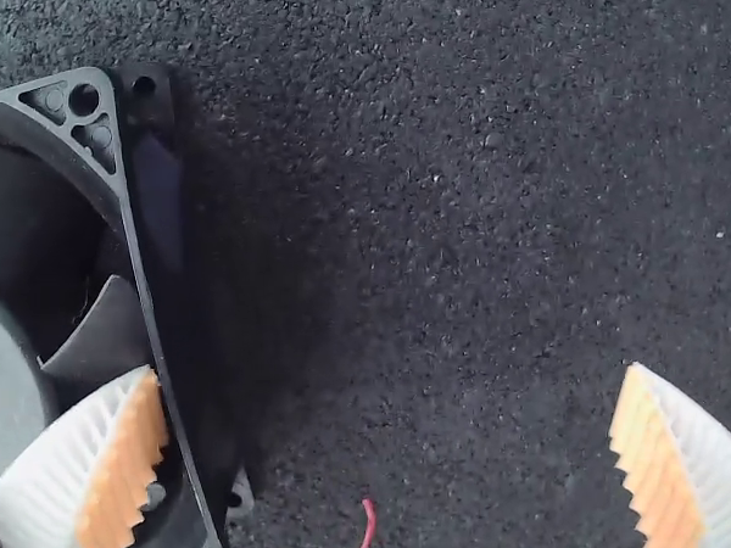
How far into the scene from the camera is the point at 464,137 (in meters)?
0.11

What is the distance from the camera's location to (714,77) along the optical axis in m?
0.11

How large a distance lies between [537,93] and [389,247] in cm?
3.9

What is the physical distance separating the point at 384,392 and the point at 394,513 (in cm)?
2.9

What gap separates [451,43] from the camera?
0.11 metres

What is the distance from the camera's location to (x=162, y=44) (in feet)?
0.35

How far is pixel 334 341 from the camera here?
0.12m

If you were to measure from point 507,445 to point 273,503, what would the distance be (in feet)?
0.17

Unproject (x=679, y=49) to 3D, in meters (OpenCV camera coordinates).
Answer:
(0.060, -0.043, 0.109)

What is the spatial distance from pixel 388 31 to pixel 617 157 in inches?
1.87

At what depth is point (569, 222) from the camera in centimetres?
11.8

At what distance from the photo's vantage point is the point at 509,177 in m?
0.12

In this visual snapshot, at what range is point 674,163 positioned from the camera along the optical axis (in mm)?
115

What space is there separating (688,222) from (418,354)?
0.06 meters

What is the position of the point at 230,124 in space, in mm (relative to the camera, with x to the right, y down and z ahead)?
(-23, -26, 112)

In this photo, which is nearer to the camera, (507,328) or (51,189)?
(51,189)

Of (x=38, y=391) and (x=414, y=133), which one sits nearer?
(x=38, y=391)

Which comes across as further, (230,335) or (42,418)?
(230,335)

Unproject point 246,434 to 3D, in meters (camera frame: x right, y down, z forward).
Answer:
(-0.024, 0.032, 0.128)

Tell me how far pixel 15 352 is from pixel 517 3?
102 millimetres

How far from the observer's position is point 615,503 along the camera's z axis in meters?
0.14
